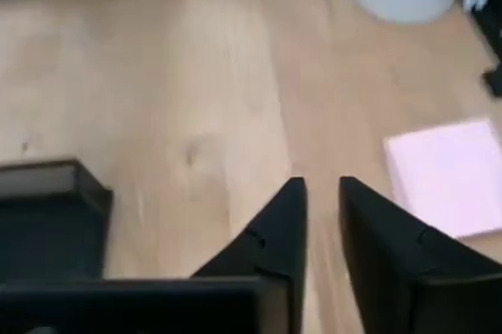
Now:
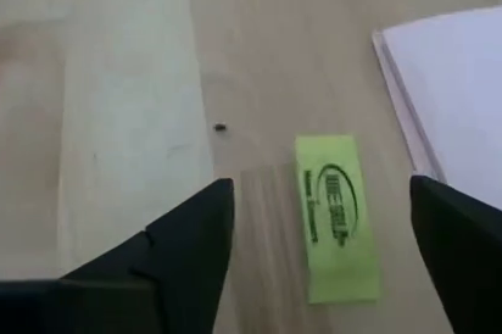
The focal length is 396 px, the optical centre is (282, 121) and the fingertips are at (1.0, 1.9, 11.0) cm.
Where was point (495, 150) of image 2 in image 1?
[443, 208]
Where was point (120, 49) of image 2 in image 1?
[248, 150]
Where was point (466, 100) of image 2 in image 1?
[431, 182]
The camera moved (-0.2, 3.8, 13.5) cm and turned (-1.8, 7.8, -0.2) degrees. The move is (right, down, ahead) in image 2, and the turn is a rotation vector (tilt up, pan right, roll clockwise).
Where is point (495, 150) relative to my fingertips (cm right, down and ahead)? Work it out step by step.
Match in image 1: (443, 208)
Lens distortion: small
Without the rotation = (443, 208) rotated by (1.8, -7.8, 0.2) degrees = (382, 192)
Shift in x = 382 - 495 = -113 px
Pixels from centre = 382 - 282 = 100 px
Depth = (focal length * move right - pixels from centre * move ahead) / shift = (396 * (-0.2) - 100 * 13.5) / (-113) = (-79.2 - 1350) / (-113) = -1429.2 / (-113) = 12.6 cm
Right of the camera = (x - centre x) * depth / focal length = (495 - 282) * 12.6 / 396 = 6.8 cm
Down from the camera = (y - centre y) * depth / focal length = (150 - 121) * 12.6 / 396 = 0.9 cm
Offset = (right, down, depth) - fingertips = (6.8, 0.9, 12.6) - (1.0, 1.9, 11.0) = (5.8, -1.0, 1.6) cm
Between the fingers? no
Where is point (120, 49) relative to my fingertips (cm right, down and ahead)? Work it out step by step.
Match in image 1: (248, 150)
Lens distortion: small
Without the rotation = (248, 150) rotated by (1.8, -7.8, 0.2) degrees = (193, 138)
Shift in y = 138 - 49 = 89 px
Pixels from centre = 138 - 121 = 17 px
Depth = (focal length * move down - pixels from centre * move ahead) / shift = (396 * 3.8 - 17 * 13.5) / 89 = (1504.8 - 229.5) / 89 = 1275.3 / 89 = 14.3 cm
Right of the camera = (x - centre x) * depth / focal length = (120 - 282) * 14.3 / 396 = -5.8 cm
Down from the camera = (y - centre y) * depth / focal length = (49 - 121) * 14.3 / 396 = -2.6 cm
Offset = (right, down, depth) - fingertips = (-5.8, -2.6, 14.3) - (1.0, 1.9, 11.0) = (-6.8, -4.5, 3.3) cm
Between the fingers? no
